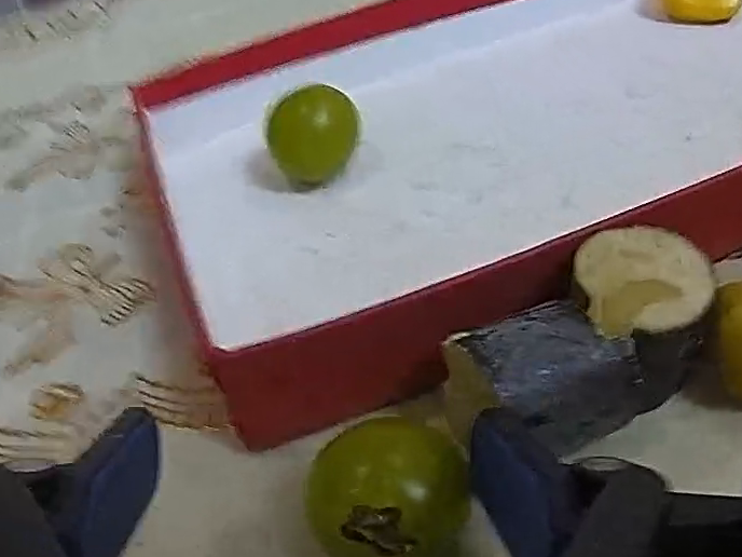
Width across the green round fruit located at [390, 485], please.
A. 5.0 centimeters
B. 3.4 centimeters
B
